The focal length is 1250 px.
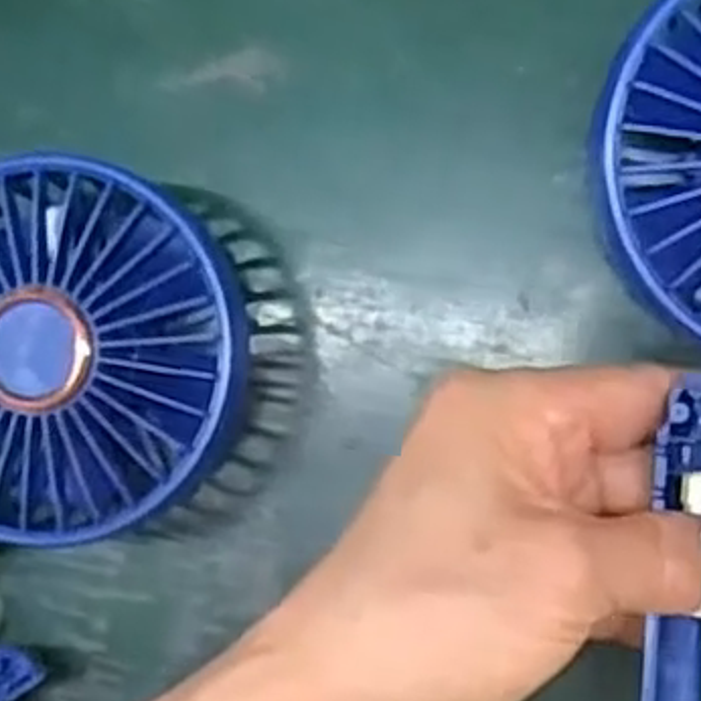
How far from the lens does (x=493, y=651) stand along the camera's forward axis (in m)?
0.229

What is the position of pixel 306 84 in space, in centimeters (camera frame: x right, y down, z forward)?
(-1.1, -6.7, 32.1)

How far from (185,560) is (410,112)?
0.127 metres

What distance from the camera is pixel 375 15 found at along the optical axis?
12.52 inches

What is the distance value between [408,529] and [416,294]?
0.283ft

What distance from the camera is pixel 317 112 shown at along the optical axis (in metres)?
0.321

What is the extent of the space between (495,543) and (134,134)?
15.2 cm

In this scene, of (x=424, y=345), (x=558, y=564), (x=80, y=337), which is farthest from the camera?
(x=424, y=345)

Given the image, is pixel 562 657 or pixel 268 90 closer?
pixel 562 657

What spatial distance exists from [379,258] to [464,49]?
0.056 metres

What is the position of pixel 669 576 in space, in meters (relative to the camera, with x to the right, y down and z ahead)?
(0.065, 0.046, 0.248)

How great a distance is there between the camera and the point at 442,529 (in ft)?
0.791

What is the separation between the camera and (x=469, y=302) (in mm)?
311

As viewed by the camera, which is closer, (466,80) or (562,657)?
(562,657)

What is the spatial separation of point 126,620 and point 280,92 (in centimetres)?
14.0

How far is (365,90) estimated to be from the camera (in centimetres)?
31.9

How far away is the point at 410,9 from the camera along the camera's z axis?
316mm

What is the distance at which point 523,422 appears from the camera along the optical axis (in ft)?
0.840

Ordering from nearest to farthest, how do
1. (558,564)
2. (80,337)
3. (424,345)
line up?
1. (558,564)
2. (80,337)
3. (424,345)

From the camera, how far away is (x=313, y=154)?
321 mm

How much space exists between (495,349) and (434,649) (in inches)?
3.90

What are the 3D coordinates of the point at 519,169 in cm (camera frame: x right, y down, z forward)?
(4.2, -4.5, 31.0)

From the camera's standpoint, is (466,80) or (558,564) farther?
(466,80)
